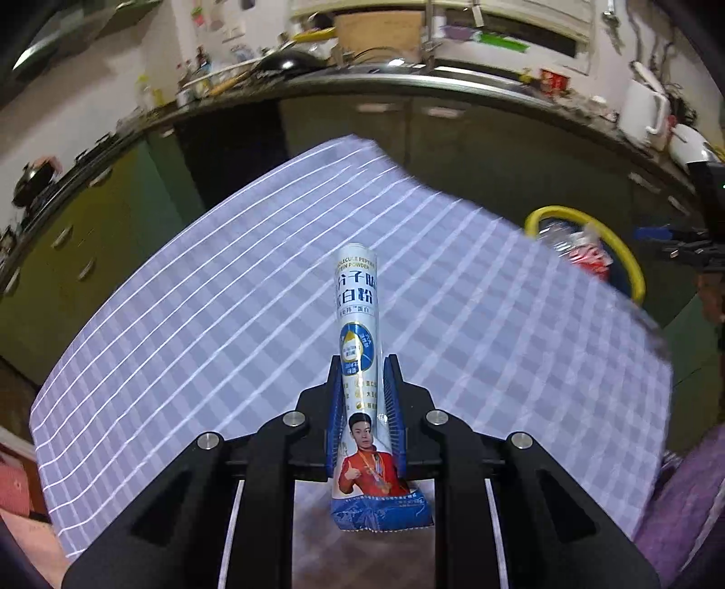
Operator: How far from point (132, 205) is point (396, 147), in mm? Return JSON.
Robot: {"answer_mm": 1262}
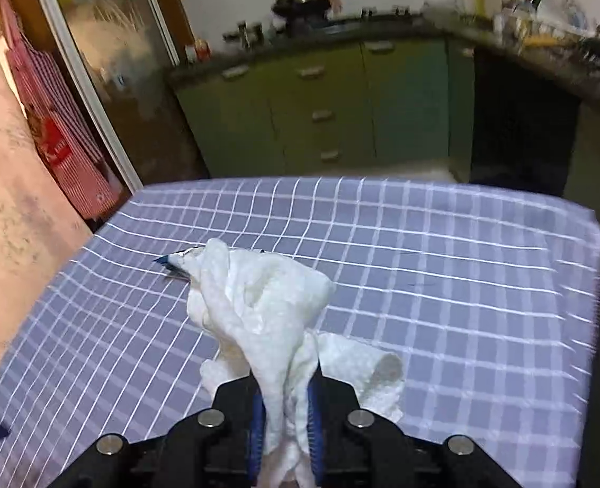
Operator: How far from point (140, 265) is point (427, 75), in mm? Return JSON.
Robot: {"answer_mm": 1427}
